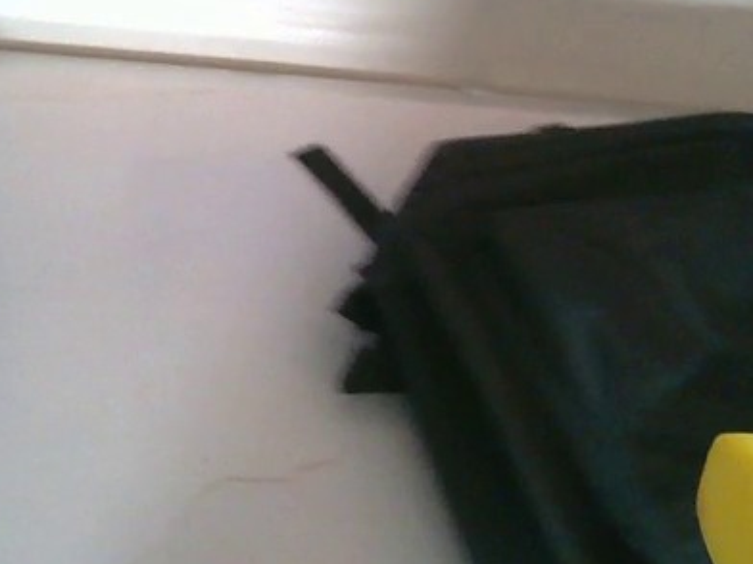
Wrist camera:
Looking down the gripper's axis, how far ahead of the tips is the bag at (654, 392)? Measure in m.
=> Around 0.180 m forward.
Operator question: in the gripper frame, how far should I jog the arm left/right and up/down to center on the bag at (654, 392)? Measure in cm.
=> Go 14.2 cm to the right and 13.8 cm down.
